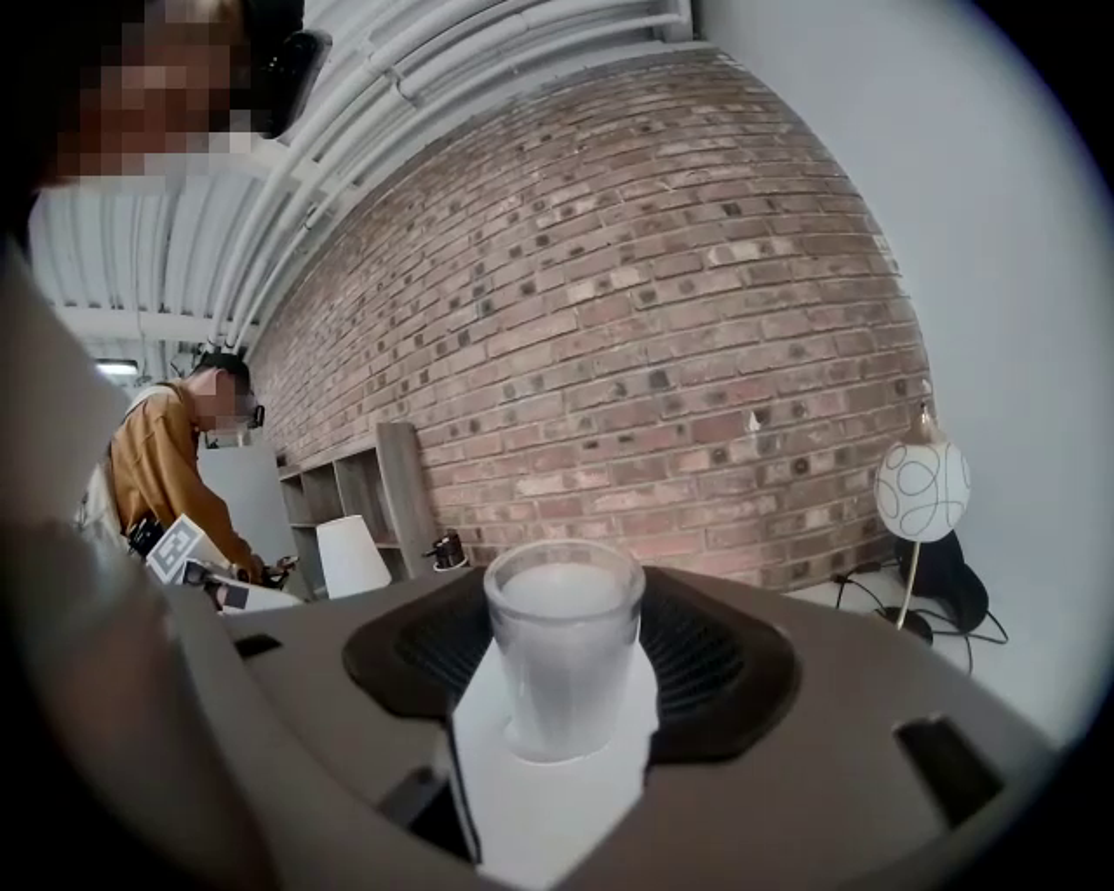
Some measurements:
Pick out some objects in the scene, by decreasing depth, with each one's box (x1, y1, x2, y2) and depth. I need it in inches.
gray wooden shelf: [280, 423, 437, 599]; 29.8 in
small black object: [423, 529, 466, 571]; 23.2 in
white lampshade: [317, 515, 392, 599]; 18.0 in

